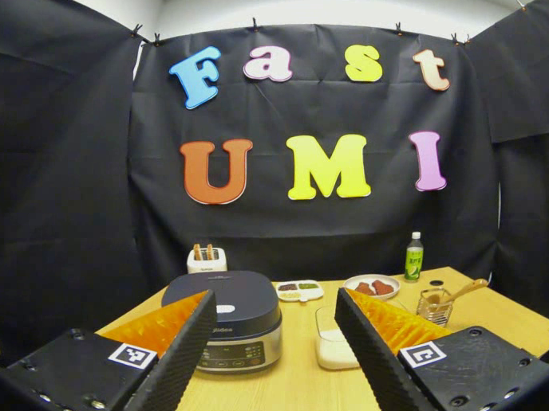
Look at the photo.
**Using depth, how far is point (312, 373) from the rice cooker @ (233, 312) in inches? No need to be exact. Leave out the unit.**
9

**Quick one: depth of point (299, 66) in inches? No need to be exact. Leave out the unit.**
40

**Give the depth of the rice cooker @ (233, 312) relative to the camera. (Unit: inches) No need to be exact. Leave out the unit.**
14

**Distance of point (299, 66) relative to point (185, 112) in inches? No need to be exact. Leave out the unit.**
23

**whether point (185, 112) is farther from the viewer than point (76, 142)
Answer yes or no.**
yes

